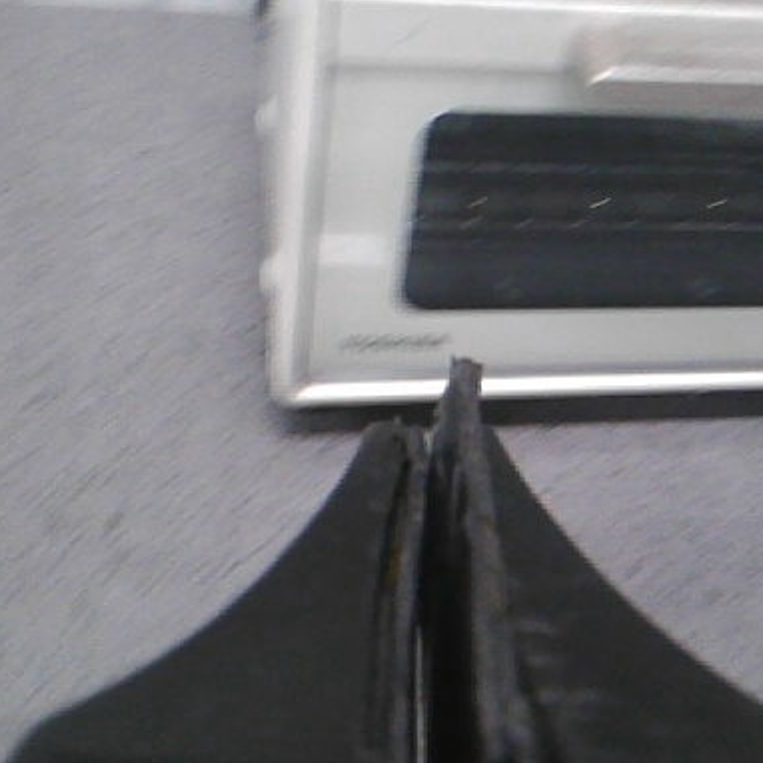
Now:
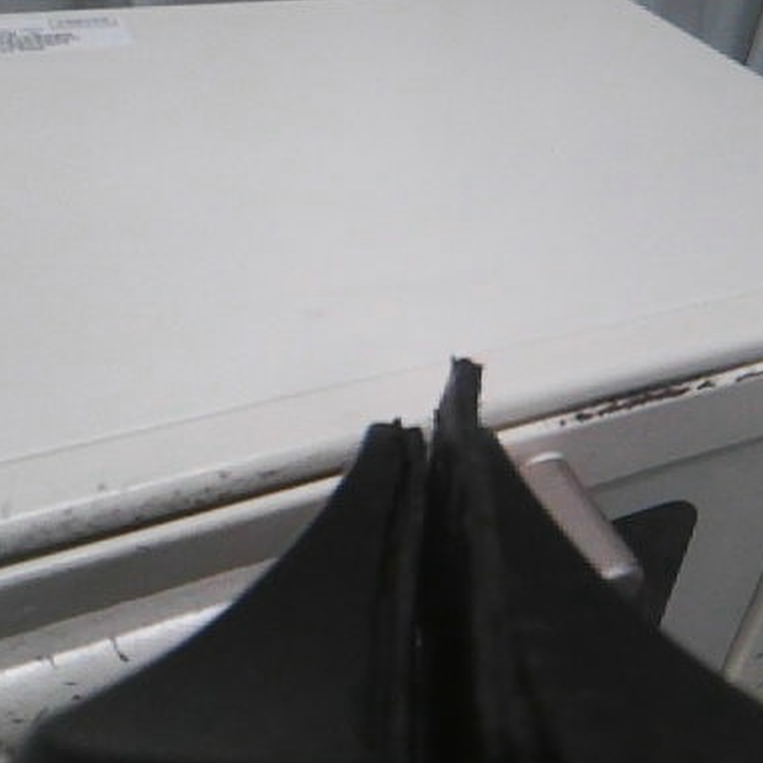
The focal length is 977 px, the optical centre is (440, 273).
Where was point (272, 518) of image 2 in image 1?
out of view
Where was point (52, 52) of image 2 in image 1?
out of view
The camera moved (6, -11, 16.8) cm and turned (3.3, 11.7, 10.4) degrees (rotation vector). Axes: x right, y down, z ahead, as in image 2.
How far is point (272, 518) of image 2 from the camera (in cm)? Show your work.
Same point in image 1: out of view, so can't triangulate
Estimated depth ≈ 15.3 cm
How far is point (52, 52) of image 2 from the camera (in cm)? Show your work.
Same point in image 1: out of view, so can't triangulate
Estimated depth ≈ 27.9 cm
